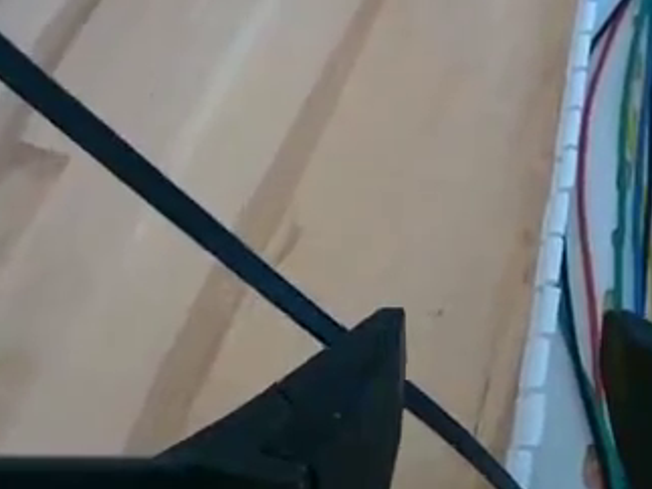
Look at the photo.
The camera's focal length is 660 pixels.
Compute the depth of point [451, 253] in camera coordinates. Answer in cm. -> 22.3 cm
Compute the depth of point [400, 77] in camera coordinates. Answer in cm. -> 25.9 cm
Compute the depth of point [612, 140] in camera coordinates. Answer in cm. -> 22.9 cm
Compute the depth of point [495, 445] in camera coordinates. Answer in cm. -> 19.4 cm
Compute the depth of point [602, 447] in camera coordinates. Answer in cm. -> 18.8 cm
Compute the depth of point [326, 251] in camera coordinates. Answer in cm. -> 23.2 cm
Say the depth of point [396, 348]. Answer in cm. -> 9.3 cm
